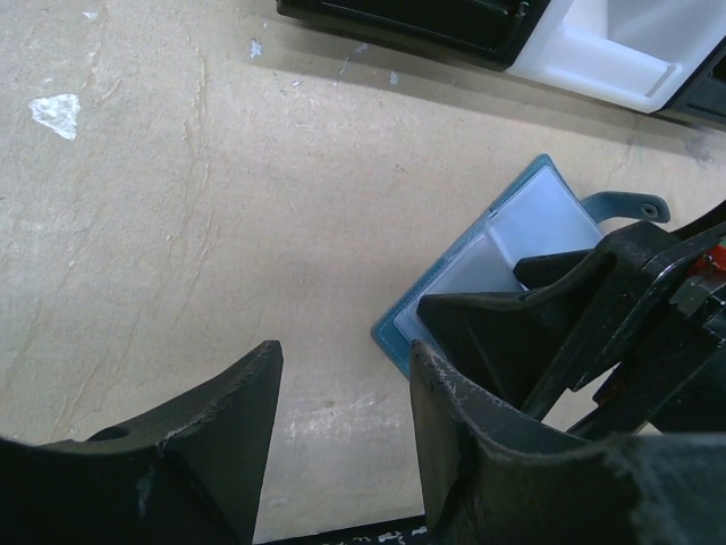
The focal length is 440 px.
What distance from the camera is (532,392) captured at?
153mm

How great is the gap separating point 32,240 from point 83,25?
86 millimetres

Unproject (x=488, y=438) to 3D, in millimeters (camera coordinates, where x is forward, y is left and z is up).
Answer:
(68, -19, -25)

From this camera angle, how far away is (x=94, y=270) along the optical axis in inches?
6.81

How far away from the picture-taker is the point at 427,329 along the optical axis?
0.236 metres

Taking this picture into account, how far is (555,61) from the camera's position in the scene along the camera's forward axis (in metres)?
0.227

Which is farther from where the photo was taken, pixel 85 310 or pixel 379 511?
pixel 379 511

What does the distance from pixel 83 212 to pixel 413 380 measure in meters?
0.143

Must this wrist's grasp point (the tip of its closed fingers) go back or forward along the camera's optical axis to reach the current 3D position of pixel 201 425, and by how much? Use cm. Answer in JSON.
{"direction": "back", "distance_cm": 7.1}

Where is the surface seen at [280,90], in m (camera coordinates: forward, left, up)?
(0.204, 0.041, 0.086)

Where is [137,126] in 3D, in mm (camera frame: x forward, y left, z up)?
(179, 95, 61)

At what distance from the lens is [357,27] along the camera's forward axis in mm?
195

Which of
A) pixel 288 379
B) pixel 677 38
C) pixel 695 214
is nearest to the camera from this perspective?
pixel 288 379

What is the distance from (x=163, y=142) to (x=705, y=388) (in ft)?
0.710

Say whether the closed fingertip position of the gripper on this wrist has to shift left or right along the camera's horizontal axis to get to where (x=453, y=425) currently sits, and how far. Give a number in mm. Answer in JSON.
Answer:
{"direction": "right", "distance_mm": 23}

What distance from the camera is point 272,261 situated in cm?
20.3

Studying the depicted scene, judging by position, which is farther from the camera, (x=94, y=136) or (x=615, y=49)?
(x=615, y=49)

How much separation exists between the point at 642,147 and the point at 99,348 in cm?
35.7

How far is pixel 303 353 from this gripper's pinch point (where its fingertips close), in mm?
66

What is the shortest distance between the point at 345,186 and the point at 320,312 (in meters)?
0.063

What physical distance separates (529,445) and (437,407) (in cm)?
3.2

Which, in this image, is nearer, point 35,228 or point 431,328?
point 35,228

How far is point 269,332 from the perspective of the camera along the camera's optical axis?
20.2 centimetres

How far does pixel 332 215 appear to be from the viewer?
0.706 feet

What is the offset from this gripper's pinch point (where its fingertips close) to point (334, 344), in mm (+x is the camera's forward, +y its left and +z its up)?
(68, 9, -8)

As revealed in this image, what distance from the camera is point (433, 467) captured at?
9.9 centimetres

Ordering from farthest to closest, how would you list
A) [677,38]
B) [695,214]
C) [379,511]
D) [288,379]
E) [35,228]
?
[695,214] > [677,38] > [379,511] > [288,379] > [35,228]
